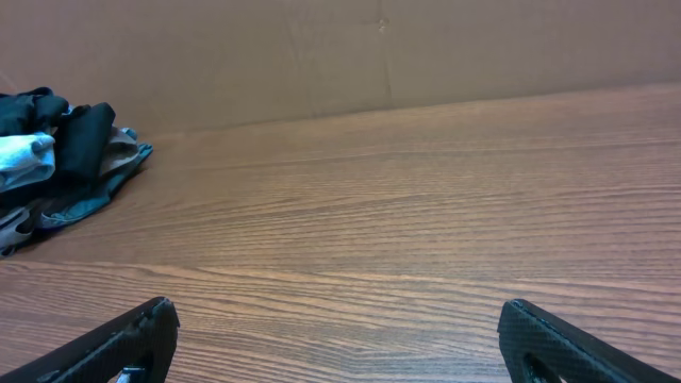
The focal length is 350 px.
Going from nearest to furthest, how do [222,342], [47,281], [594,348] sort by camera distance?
[594,348]
[222,342]
[47,281]

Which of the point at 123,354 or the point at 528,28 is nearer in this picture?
the point at 123,354

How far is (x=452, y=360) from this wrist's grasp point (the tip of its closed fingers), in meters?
0.19

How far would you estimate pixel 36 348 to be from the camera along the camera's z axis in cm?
32.8

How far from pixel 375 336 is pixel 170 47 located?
2.028ft

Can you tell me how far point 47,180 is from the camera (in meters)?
0.47

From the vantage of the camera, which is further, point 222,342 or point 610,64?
point 610,64

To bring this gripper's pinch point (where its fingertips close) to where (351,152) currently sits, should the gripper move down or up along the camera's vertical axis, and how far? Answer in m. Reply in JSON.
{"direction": "up", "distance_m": 0.091}

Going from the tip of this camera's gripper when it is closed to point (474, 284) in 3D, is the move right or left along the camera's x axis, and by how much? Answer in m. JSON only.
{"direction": "right", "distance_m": 0.115}

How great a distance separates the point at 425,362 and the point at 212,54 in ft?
1.97

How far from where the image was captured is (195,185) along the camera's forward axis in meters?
0.53

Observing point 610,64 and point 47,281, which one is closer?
point 47,281

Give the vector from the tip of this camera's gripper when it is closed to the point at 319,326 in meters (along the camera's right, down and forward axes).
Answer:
(-0.014, 0.078, 0.191)

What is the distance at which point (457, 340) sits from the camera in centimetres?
25.2

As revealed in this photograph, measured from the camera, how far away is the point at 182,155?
2.094 ft

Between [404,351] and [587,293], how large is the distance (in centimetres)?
14.7

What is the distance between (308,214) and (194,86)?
1.381 feet

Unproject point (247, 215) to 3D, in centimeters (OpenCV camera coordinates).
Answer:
(-11.4, 3.2, 43.8)

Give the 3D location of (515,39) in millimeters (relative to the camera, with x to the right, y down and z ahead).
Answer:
(270, -227, 518)

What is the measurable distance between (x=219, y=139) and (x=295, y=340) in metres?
0.48

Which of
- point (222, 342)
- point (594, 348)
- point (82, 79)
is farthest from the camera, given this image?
point (82, 79)

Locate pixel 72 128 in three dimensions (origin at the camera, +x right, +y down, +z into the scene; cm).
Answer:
(-40.7, -9.5, 52.6)

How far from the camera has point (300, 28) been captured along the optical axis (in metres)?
0.57

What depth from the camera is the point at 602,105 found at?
477mm

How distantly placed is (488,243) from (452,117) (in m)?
0.28

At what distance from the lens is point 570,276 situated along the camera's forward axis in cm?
27.5

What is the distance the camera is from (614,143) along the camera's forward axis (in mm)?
405
